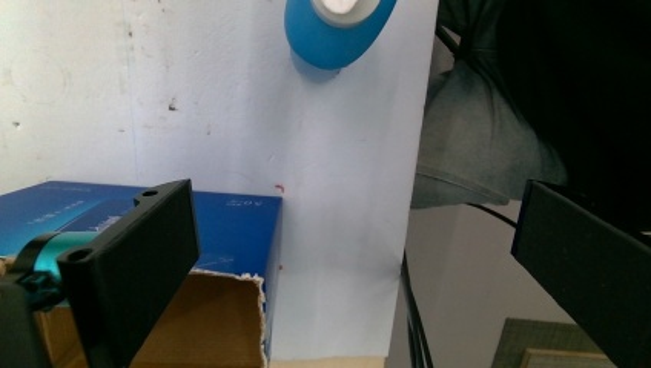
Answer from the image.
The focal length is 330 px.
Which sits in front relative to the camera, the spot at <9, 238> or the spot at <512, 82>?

spot at <9, 238>

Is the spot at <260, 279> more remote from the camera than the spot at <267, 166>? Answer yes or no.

No.

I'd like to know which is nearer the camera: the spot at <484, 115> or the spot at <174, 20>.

spot at <174, 20>

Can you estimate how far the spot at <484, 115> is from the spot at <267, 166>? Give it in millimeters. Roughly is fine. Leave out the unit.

304

